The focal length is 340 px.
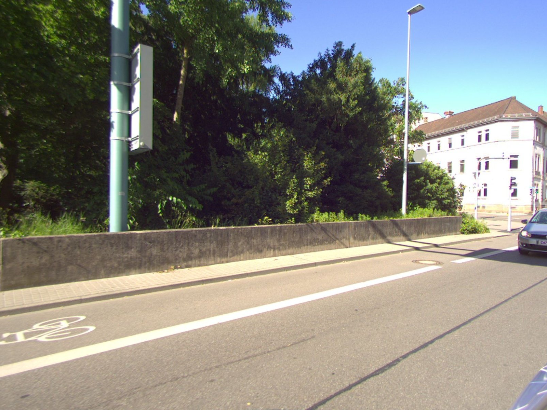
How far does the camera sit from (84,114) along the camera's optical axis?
373 inches

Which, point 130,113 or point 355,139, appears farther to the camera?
point 355,139

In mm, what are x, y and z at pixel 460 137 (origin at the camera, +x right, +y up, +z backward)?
(28657, 9890, -51404)

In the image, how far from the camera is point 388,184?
16.6m

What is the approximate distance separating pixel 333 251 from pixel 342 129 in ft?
15.6

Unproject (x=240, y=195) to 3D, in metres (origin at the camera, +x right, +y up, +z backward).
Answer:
(-0.97, 0.25, -9.98)

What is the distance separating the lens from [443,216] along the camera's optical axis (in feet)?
47.7

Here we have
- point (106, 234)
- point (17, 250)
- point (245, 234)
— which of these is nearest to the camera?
point (17, 250)

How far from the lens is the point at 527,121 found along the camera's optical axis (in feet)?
142

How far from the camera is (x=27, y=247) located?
549 cm

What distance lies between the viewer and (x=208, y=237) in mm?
7486

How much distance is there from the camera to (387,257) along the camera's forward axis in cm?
944

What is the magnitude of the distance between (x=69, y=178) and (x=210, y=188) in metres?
3.91

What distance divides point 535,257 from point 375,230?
4441mm

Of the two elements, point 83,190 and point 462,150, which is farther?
point 462,150

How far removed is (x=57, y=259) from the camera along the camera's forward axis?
5.77 metres

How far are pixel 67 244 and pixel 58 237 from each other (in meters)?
0.18

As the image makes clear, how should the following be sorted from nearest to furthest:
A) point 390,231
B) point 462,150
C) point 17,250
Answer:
point 17,250, point 390,231, point 462,150

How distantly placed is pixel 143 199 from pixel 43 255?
9.00ft

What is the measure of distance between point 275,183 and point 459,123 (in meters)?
51.7

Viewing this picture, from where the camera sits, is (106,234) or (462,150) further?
(462,150)

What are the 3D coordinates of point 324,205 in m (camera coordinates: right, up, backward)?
(1.94, -0.02, -12.86)

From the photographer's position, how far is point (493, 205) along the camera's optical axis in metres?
45.5
